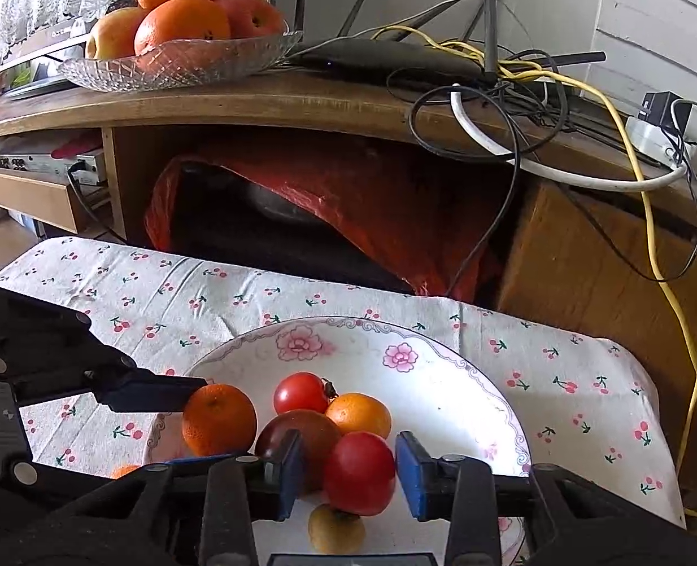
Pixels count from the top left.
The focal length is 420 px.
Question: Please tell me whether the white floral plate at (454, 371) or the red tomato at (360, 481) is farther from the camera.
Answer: the white floral plate

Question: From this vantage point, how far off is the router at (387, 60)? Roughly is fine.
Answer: 14 inches

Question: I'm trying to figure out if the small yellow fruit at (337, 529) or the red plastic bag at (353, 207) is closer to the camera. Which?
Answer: the small yellow fruit

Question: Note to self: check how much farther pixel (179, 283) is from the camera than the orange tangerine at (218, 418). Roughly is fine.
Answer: 6 inches

